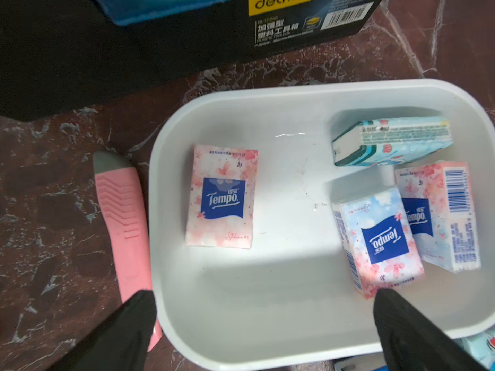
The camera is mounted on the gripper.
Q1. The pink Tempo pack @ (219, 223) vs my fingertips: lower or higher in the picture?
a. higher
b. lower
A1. a. higher

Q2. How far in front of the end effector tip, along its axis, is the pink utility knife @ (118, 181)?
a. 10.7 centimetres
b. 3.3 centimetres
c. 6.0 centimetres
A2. a. 10.7 centimetres

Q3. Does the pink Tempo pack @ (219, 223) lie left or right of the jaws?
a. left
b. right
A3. a. left

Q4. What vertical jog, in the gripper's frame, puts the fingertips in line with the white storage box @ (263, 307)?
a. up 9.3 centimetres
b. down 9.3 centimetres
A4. b. down 9.3 centimetres

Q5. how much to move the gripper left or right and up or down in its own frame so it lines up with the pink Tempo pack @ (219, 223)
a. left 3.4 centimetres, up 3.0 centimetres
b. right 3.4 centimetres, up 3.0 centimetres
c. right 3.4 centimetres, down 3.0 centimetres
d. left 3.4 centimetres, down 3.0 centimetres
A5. d. left 3.4 centimetres, down 3.0 centimetres

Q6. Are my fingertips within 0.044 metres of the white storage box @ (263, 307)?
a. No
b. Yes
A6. a. No

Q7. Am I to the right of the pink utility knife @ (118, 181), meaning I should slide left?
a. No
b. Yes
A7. b. Yes

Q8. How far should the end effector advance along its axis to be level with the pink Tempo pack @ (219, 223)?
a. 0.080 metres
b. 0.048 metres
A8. a. 0.080 metres

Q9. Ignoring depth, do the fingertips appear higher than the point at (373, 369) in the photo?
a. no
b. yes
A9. b. yes

